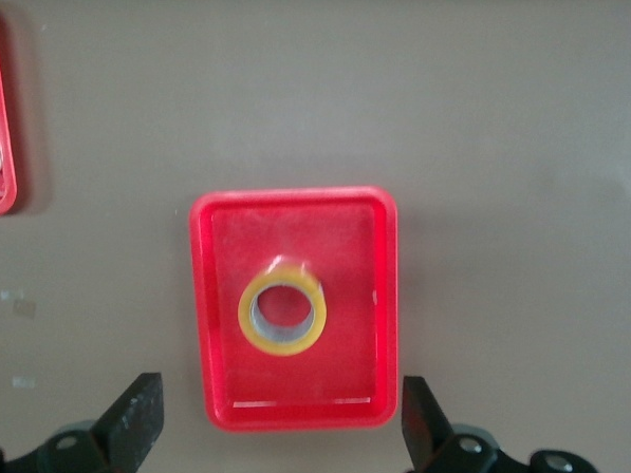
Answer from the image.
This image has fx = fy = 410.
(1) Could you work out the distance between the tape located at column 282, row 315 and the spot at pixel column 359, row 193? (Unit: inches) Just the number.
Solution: 7.9
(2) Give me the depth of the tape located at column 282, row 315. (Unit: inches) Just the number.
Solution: 22.5
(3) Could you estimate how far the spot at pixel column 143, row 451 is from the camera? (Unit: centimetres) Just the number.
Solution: 13.2
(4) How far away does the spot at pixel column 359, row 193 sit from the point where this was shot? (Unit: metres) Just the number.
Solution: 0.523
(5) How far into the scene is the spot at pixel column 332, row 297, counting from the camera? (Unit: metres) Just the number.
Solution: 0.569
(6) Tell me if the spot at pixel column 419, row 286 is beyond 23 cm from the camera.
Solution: Yes.
